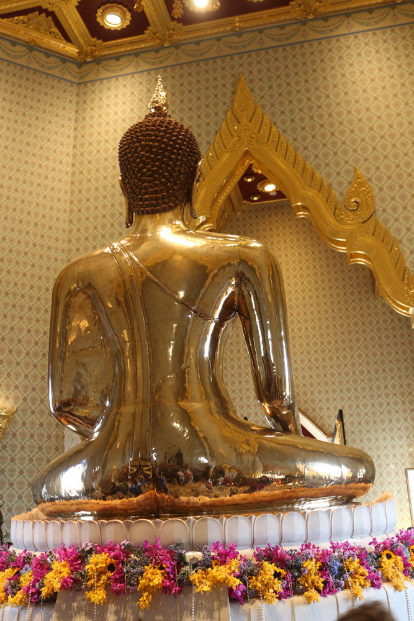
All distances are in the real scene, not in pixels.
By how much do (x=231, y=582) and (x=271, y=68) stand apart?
4466 mm

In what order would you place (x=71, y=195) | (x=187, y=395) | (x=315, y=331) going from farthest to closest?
(x=315, y=331) > (x=71, y=195) > (x=187, y=395)

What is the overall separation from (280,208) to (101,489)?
254 inches

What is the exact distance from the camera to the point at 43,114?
502cm

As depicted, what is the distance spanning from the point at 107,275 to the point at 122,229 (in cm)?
275

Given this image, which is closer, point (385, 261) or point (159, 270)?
point (159, 270)

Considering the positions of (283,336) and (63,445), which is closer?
(283,336)

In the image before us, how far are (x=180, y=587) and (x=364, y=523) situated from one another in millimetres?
605

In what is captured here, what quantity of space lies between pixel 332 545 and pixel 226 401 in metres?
0.61

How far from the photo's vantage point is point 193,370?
1886 mm

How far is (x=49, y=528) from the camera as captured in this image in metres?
1.61

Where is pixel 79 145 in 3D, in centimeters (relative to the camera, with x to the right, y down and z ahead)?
(-118, -152, 507)

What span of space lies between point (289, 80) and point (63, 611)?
444 centimetres

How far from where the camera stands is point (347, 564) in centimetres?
147

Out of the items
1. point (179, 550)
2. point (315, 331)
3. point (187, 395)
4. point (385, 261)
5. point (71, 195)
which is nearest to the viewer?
point (179, 550)

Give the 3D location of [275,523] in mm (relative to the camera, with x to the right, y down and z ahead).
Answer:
(185, 577, 1493)

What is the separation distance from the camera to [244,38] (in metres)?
4.96

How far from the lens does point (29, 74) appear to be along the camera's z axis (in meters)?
5.05

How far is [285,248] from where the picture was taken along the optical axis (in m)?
7.52

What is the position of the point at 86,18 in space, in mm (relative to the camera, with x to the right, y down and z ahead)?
(-1101, -2665, 5043)

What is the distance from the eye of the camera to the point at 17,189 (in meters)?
4.71

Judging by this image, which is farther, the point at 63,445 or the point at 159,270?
the point at 63,445

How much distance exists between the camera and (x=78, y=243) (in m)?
4.74
